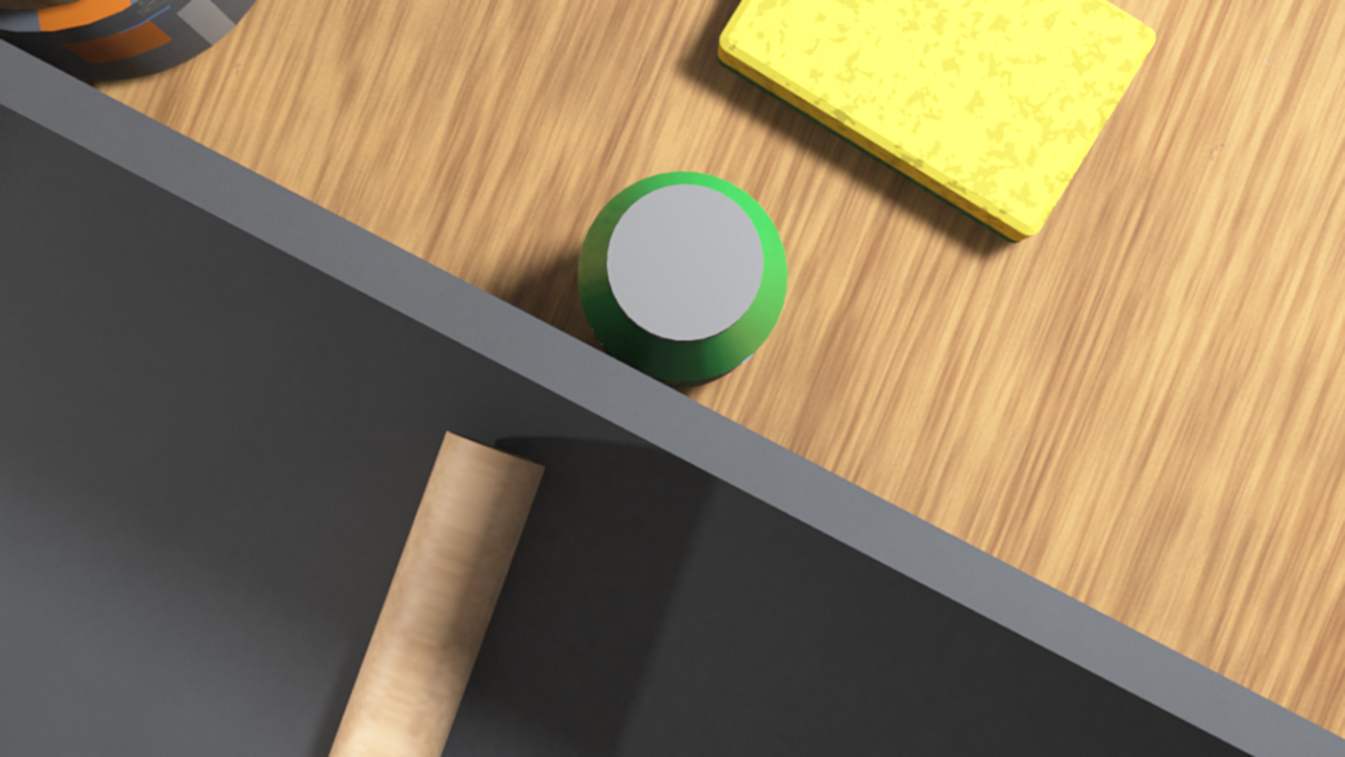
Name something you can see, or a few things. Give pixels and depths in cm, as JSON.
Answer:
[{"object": "sponge", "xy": [950, 88], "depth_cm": 55.9}]

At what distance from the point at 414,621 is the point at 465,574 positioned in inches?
0.63

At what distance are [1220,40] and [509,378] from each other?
0.194m

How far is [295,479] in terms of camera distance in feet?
1.903

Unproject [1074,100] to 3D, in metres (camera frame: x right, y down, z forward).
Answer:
(0.095, -0.066, 0.560)

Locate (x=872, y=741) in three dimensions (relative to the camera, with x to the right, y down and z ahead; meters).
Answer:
(0.049, 0.089, 0.580)

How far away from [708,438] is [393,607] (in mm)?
167

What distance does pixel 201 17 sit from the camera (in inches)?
21.73

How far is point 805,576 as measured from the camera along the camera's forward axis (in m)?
0.581

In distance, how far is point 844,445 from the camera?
584mm

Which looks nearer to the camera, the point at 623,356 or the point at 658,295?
the point at 658,295

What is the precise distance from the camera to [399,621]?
556 millimetres

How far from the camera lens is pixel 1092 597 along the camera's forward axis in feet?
1.916

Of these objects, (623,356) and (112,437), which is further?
(112,437)

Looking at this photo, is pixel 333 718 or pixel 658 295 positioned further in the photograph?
pixel 333 718

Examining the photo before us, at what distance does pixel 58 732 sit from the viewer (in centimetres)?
57.8

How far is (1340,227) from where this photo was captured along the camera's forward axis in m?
0.587

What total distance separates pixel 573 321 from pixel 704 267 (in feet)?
0.435
